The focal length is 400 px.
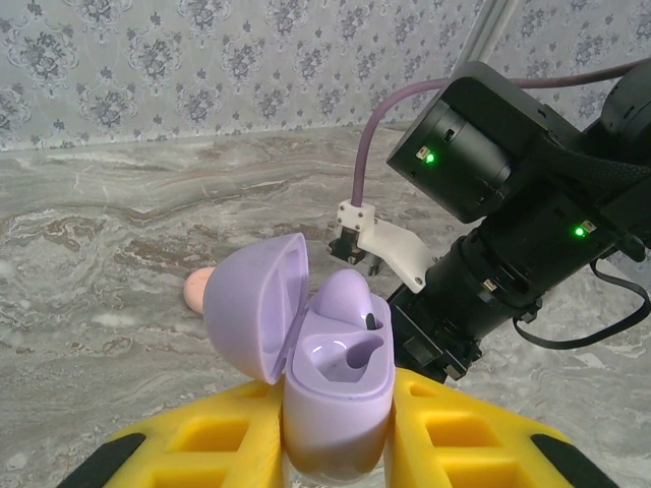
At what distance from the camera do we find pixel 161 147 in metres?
0.528

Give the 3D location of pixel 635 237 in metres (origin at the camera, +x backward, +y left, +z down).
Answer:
(-0.191, -0.147, -0.003)

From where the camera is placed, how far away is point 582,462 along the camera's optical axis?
0.183ft

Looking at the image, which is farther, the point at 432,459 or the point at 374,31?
the point at 374,31

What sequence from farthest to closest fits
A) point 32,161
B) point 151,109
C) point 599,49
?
1. point 599,49
2. point 151,109
3. point 32,161

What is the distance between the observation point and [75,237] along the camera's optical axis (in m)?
0.389

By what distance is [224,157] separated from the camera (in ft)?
1.810

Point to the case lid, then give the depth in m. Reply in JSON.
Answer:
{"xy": [244, 310], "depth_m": 0.070}

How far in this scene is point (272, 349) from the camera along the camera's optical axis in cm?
7.5

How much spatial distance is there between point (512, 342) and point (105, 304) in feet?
1.366

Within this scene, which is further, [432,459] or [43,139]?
[43,139]

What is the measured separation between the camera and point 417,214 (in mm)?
577

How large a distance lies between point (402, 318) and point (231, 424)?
0.183 metres

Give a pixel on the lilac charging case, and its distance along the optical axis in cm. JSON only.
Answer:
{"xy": [336, 391], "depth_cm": 6.7}

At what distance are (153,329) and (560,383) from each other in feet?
1.354

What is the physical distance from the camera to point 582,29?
655 millimetres

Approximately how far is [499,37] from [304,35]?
0.417 metres

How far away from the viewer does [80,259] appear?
0.373 m

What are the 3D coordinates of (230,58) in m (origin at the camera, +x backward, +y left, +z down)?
(-0.545, 0.137, -0.256)
